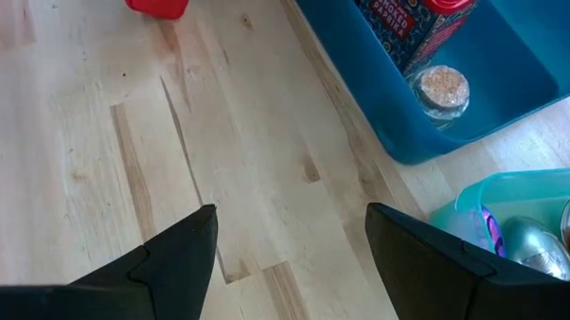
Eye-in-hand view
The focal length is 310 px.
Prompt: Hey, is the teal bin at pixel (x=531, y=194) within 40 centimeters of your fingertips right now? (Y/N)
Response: Y

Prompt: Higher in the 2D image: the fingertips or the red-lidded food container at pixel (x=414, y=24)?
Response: The red-lidded food container at pixel (x=414, y=24)

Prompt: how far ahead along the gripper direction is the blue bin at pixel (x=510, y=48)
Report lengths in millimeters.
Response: 193 millimeters

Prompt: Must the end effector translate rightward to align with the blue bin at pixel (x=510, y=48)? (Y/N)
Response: Y

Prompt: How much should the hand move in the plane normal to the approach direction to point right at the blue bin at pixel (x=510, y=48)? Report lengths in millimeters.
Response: 201 millimeters to the right / 61 millimeters up

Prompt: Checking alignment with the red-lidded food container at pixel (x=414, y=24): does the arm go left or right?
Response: Right

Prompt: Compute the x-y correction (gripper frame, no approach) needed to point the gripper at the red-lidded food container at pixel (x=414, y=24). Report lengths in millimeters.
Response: 84 millimeters to the right / 75 millimeters up

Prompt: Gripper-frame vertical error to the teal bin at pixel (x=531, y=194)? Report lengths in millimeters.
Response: 36 millimeters down

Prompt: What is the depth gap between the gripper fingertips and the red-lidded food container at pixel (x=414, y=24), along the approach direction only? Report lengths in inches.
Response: 5.0 inches

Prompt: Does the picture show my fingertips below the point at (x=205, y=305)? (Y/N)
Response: N

